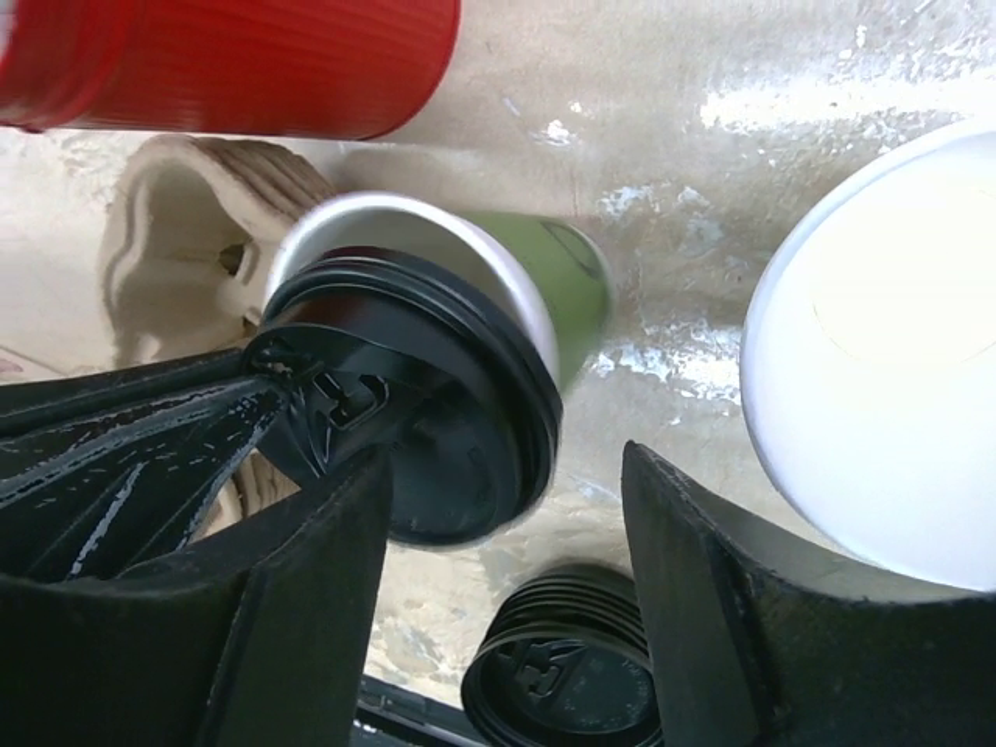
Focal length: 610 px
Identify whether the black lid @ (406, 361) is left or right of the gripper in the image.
Left.
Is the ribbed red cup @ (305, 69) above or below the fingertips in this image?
Above.
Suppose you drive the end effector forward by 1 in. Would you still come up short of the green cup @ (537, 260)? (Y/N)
Y.
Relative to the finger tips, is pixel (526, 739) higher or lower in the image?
Lower.
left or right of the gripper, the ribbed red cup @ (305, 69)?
Left.
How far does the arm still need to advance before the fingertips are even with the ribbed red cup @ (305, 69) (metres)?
About 0.111 m.
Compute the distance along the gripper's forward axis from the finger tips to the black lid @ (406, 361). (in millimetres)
About 6 mm.
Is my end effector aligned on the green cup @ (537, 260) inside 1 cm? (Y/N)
N.
